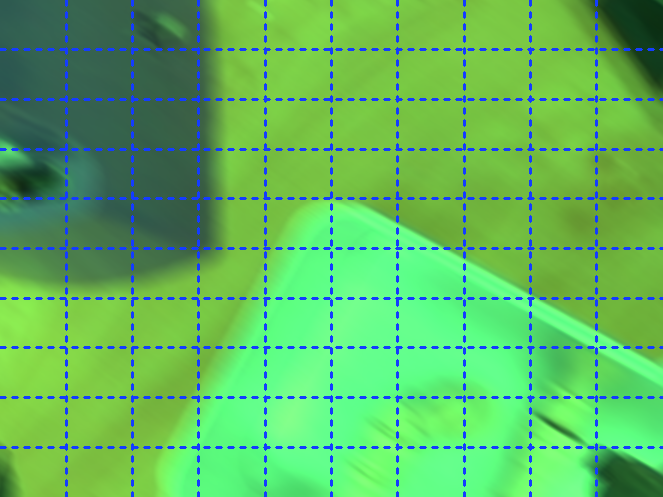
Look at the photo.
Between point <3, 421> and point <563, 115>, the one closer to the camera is point <563, 115>.
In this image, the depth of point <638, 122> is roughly 30.5 cm.
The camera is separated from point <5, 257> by 33.4 cm.
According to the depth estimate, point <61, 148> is 28.8 cm from the camera.
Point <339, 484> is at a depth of 31.9 cm.
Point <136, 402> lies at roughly 34.9 cm from the camera.
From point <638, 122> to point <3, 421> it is 24.3 cm.
